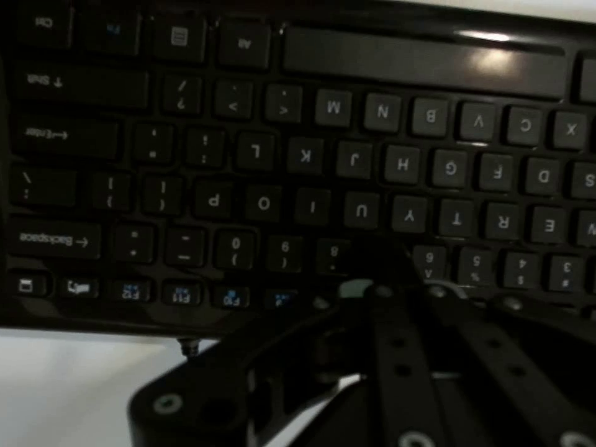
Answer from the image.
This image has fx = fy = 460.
nearer to lens (pixel 536,420 / pixel 414,123) ... pixel 536,420
camera-to-pixel 70,284 distance ... 6.7 inches
3D distance between pixel 575,108 and pixel 70,284 ... 8.2 inches
pixel 327,92 z-depth ... 6.8 inches
depth at pixel 471,279 ... 7.1 inches
